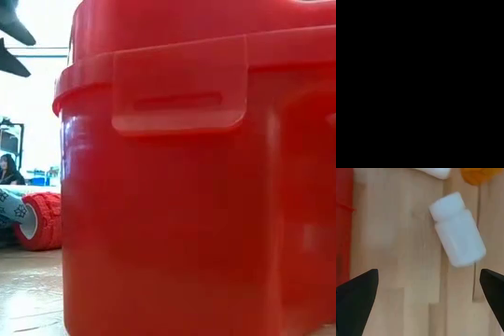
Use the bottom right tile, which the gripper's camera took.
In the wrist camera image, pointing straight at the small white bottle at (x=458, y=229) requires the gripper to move up.
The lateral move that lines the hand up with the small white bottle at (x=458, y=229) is 2.9 cm right.
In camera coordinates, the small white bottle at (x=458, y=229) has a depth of 15.5 cm.
